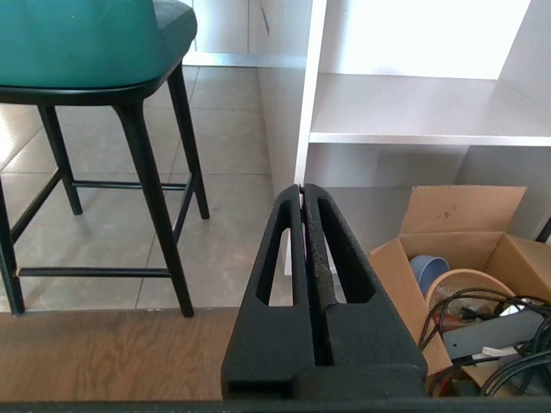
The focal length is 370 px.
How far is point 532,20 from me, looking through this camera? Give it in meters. 0.811 meters.
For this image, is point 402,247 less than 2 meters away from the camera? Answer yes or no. Yes.
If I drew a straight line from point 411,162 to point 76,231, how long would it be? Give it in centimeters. 100.2 centimeters.
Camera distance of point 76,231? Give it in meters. 1.072 meters.
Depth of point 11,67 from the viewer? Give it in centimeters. 49.2 centimeters.
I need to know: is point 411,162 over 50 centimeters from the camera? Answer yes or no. Yes.
